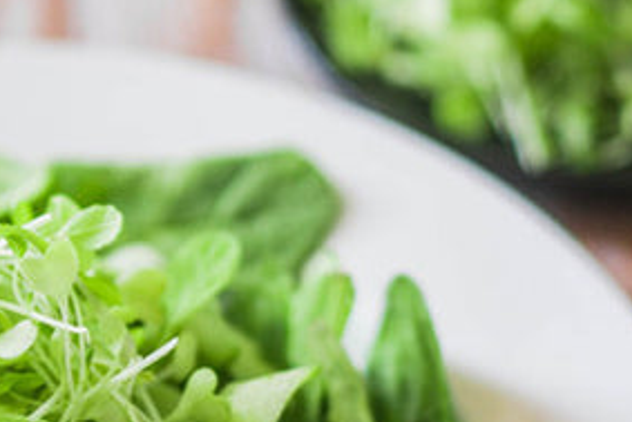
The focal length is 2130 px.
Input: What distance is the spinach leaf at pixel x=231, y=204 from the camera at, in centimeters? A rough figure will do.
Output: 46
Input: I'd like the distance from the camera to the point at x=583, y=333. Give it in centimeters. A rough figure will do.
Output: 43
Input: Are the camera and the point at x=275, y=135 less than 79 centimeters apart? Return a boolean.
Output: True
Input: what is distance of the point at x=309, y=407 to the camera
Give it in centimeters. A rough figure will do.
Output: 42
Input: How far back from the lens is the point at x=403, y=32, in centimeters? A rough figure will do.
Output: 58
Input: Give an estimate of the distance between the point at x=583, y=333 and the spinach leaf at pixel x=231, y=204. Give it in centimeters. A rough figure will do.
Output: 8
